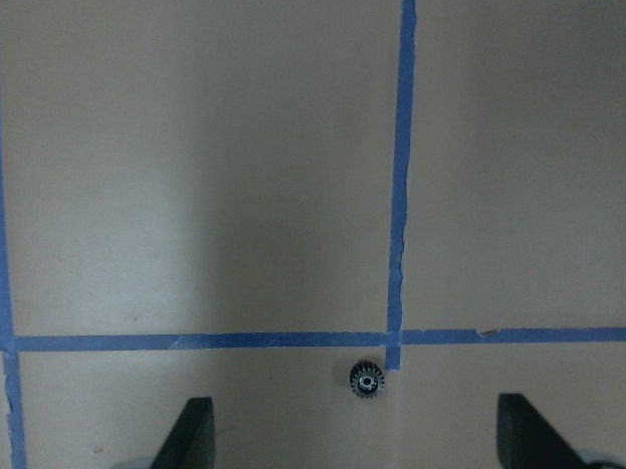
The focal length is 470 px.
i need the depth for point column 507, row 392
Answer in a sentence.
The estimated depth of point column 507, row 392 from the camera is 31.3 centimeters.
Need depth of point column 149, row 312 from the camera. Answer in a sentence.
Looking through the camera, point column 149, row 312 is about 29.3 centimeters away.
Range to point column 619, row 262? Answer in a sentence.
Point column 619, row 262 has a depth from the camera of 30.5 centimeters.
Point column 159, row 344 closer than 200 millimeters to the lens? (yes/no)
no
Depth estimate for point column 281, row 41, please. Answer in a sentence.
Point column 281, row 41 is at a depth of 27.7 centimeters.
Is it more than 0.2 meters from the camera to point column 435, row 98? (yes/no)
yes
